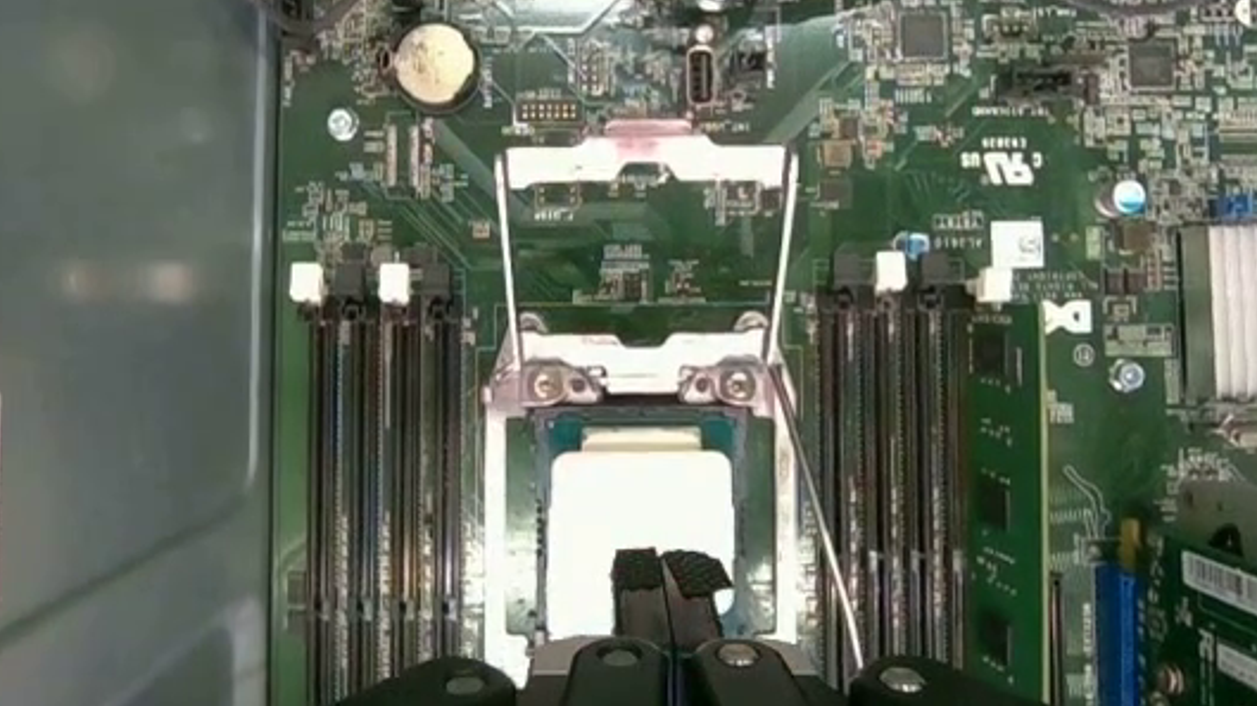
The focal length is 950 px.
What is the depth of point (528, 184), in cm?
23.1
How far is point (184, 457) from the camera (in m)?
0.190
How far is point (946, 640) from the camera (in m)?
0.226
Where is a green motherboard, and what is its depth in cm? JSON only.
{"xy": [635, 172], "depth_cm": 23.2}
